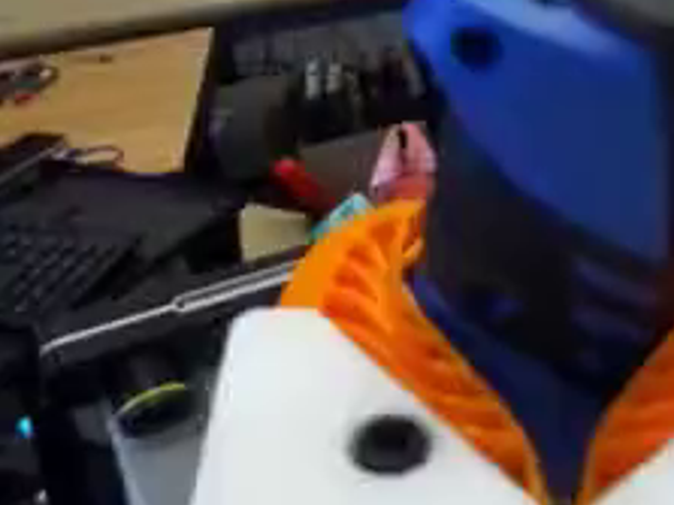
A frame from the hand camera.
(1) Assess if pixel 89,131 is at a larger distance from the camera than pixel 104,379.
[1] No [2] Yes
Solution: [2] Yes
(2) How much is the distance from pixel 104,379 to pixel 188,409 (centimetres)?
Solution: 2.2cm
(3) What depth would a depth sensor at the camera report for pixel 188,409?
[1] 30.2cm [2] 58.4cm
Solution: [1] 30.2cm
(4) Depth to pixel 179,61, please.
[1] 277.0cm [2] 413.6cm [3] 617.7cm [4] 185.5cm
Solution: [4] 185.5cm
(5) Estimate how far pixel 89,255 lies from pixel 179,61 in the physical scene.
[1] 92.2cm [2] 138.9cm
Solution: [1] 92.2cm
(6) How far into the scene is pixel 400,158, counting from the camera?
[1] 111.6cm [2] 62.8cm [3] 19.9cm [4] 35.4cm
Solution: [1] 111.6cm
(7) is the camera less than 200cm away from pixel 288,222
[1] Yes [2] No
Solution: [1] Yes
(8) In this picture, how far from the camera is pixel 89,255?
[1] 188.0cm [2] 98.9cm
Solution: [2] 98.9cm
